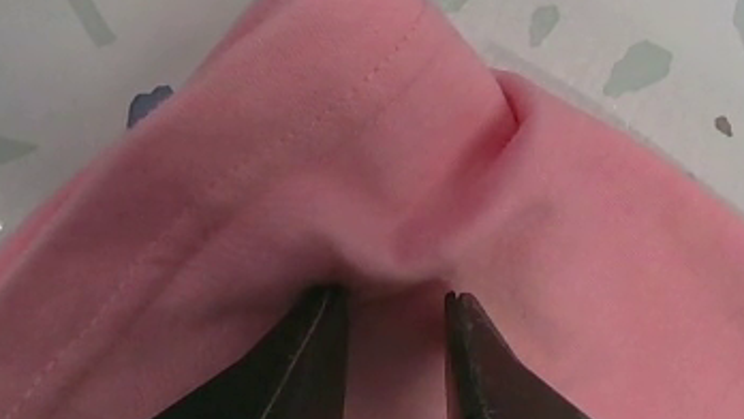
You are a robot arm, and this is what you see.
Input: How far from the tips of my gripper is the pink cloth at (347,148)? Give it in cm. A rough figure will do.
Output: 3 centimeters.
